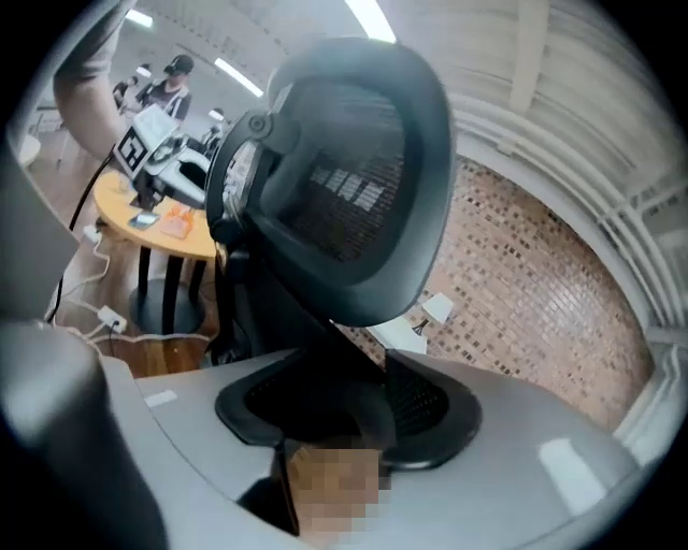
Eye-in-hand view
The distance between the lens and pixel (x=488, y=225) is 104 cm.
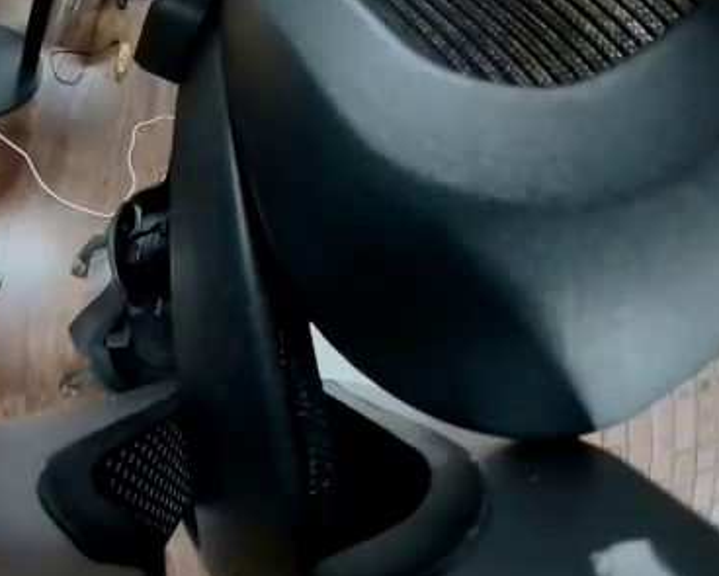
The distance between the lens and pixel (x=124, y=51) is 81 cm.
